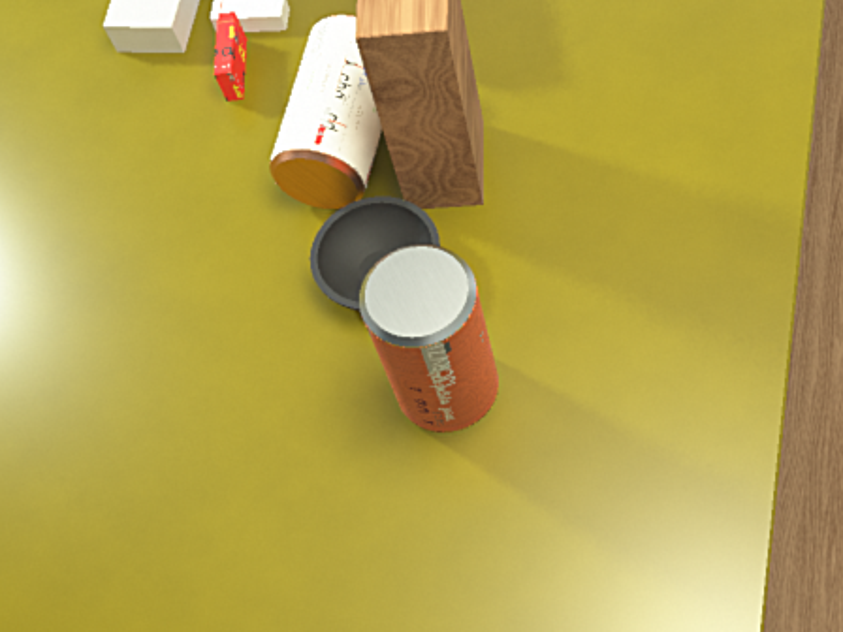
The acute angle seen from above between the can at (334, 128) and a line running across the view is 78 degrees.
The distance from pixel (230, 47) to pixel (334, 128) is 0.14 meters.
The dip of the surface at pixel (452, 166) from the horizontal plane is 90 degrees.
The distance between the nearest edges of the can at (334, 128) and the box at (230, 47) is 0.05 meters.
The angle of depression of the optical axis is 59 degrees.
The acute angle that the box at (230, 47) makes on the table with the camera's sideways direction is 89 degrees.
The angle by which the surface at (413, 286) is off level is 0 degrees.
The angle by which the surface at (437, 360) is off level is 90 degrees.
